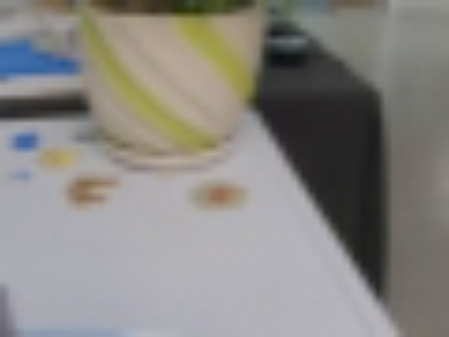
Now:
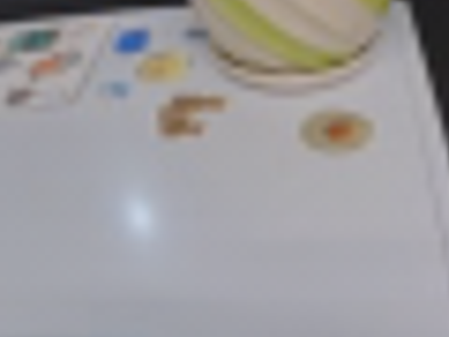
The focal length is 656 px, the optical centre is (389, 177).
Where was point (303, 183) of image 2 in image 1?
[202, 231]
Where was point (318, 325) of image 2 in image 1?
[242, 318]
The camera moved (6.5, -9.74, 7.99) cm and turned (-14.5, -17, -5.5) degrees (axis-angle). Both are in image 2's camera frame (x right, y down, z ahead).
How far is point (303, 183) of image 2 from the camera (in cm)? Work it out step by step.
Same point in image 1: (202, 231)
Lens distortion: too large to triangulate
Estimated depth: about 43.0 cm
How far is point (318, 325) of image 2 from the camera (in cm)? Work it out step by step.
Same point in image 1: (242, 318)
Lens distortion: too large to triangulate
Estimated depth: about 34.0 cm
